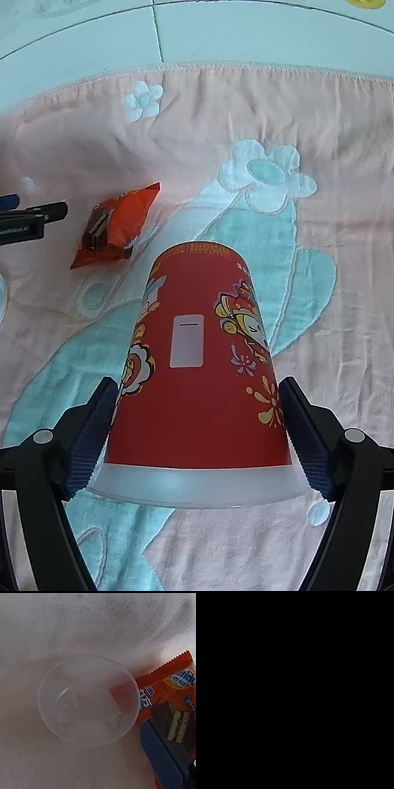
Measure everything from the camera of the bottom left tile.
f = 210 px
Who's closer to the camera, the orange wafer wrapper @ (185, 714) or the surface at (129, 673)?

the orange wafer wrapper @ (185, 714)

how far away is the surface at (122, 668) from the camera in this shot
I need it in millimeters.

174mm

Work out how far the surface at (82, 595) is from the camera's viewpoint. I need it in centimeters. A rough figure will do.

11cm

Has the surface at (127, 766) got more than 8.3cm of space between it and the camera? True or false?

true

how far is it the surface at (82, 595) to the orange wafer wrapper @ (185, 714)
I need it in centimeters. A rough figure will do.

11cm

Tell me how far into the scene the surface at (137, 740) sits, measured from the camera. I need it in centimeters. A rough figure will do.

16cm

